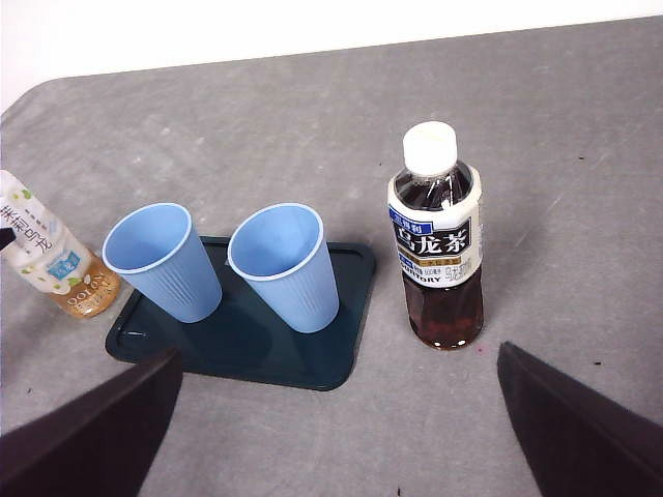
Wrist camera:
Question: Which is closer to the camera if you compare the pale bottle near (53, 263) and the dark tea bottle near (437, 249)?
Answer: the dark tea bottle

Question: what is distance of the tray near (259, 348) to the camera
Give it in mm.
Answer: 440 mm

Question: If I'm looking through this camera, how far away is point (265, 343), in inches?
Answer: 17.4 in

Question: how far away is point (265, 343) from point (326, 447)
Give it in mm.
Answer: 115 mm

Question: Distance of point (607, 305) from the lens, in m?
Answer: 0.396 m

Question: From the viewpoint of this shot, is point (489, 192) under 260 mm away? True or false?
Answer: false

